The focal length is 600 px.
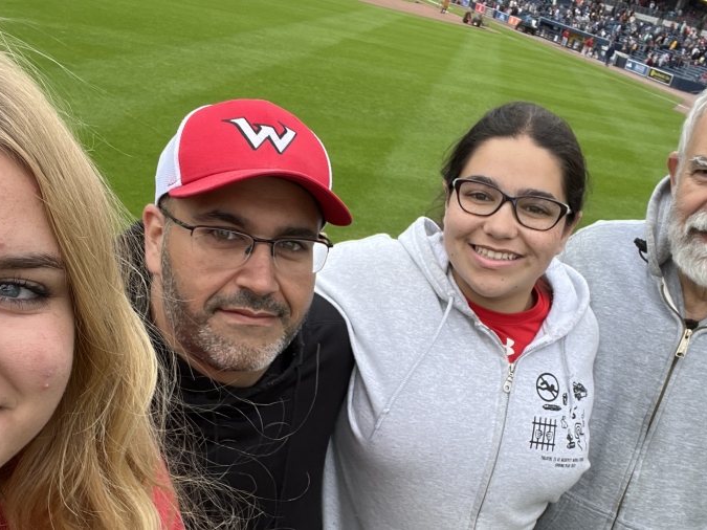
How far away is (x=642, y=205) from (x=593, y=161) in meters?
2.21

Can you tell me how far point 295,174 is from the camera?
1710 mm

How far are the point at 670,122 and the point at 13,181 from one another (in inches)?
769

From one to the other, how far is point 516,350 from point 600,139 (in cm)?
1251

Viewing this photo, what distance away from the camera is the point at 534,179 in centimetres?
213

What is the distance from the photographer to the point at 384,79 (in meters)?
13.8

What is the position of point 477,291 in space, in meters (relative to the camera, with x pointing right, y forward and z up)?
(0.45, 2.19, -0.10)

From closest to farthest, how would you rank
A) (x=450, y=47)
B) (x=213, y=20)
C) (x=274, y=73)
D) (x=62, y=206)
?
(x=62, y=206) → (x=274, y=73) → (x=213, y=20) → (x=450, y=47)

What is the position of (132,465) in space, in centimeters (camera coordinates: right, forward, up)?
(-56, 151, -51)

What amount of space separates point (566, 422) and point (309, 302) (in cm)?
103

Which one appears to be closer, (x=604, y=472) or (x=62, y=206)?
(x=62, y=206)

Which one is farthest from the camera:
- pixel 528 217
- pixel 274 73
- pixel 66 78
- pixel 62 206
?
pixel 274 73

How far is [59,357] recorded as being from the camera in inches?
43.8

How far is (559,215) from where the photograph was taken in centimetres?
216

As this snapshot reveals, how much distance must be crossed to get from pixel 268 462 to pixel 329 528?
0.60m

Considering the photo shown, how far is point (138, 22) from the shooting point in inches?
531

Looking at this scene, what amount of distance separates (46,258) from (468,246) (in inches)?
57.9

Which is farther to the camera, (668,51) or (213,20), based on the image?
(668,51)

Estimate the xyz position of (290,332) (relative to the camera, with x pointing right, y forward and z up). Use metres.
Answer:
(-0.19, 1.80, -0.20)

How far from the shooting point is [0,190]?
103 centimetres

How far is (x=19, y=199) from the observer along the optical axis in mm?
1065

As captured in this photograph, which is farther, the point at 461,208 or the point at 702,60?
the point at 702,60

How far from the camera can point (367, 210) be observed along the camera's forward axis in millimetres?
7093
